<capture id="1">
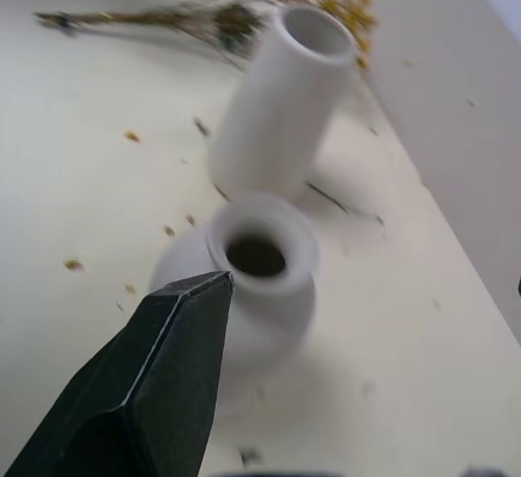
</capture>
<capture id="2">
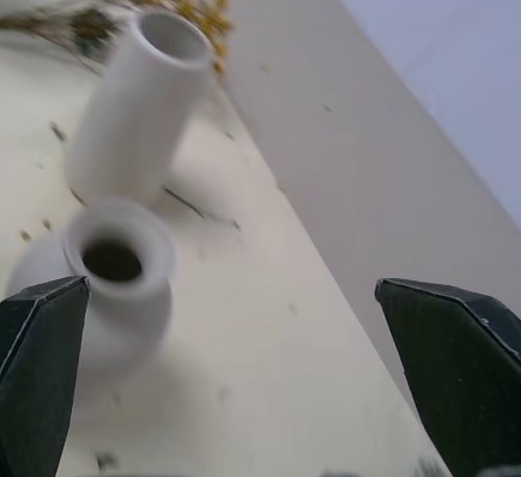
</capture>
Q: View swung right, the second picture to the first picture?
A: no
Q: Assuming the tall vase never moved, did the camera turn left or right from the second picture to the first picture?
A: left
